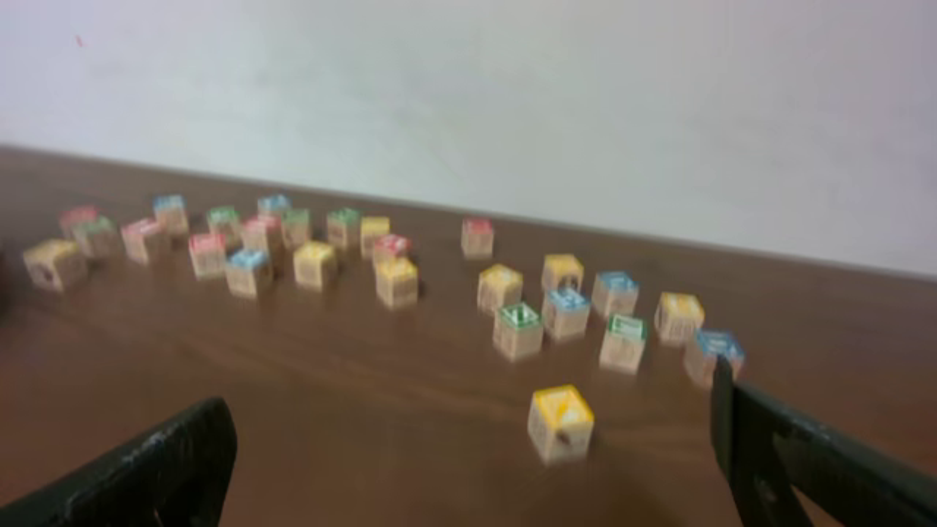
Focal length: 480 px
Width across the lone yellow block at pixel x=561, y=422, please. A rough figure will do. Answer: 5 centimeters.
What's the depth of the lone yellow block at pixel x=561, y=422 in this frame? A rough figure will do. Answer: 29 centimeters.
